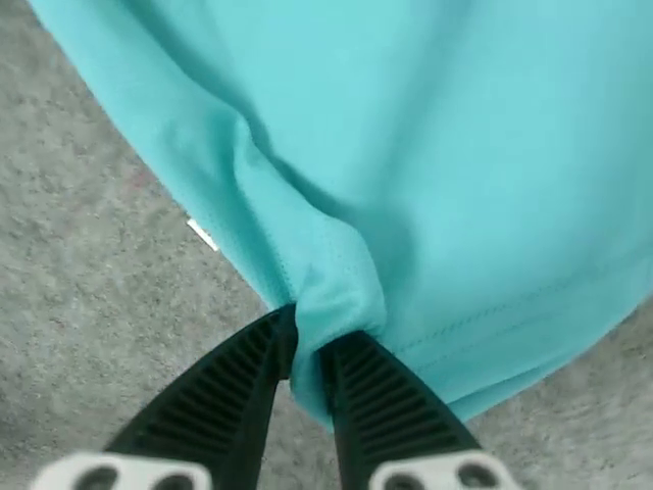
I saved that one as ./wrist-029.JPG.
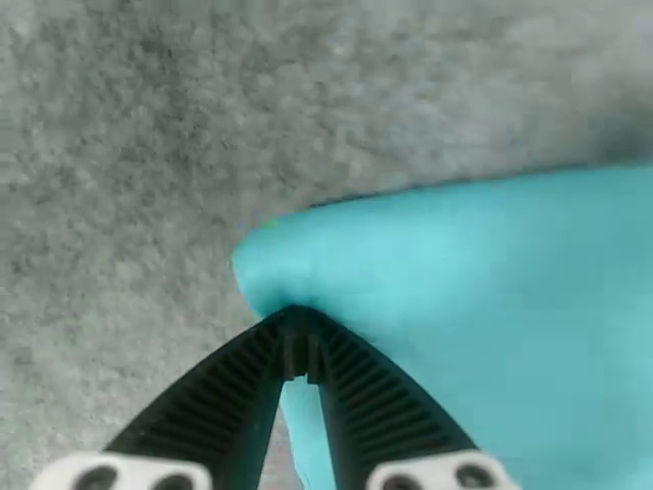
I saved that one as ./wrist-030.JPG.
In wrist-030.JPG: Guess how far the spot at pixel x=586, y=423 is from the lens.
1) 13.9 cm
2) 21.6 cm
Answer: 1)
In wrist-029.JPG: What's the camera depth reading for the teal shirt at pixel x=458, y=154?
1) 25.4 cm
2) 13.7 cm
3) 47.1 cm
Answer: 2)
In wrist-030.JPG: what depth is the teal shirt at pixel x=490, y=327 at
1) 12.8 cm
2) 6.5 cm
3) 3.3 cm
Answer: 1)
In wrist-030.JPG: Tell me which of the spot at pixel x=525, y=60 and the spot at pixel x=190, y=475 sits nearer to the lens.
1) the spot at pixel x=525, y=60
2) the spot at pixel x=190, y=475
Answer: 2)
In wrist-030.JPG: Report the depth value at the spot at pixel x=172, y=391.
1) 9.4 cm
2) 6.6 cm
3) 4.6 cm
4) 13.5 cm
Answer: 1)
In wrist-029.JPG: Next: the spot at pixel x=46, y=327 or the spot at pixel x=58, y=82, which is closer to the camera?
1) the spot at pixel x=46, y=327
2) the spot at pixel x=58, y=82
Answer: 2)
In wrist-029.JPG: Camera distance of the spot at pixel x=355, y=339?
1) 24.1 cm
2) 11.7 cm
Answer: 2)
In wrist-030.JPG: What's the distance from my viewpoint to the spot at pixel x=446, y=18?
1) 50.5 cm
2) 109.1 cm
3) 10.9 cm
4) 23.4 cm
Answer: 3)
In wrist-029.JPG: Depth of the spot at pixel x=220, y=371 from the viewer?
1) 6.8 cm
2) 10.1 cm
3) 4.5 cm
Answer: 2)
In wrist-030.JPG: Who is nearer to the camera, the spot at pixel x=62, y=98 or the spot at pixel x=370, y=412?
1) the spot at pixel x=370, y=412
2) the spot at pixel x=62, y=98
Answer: 1)
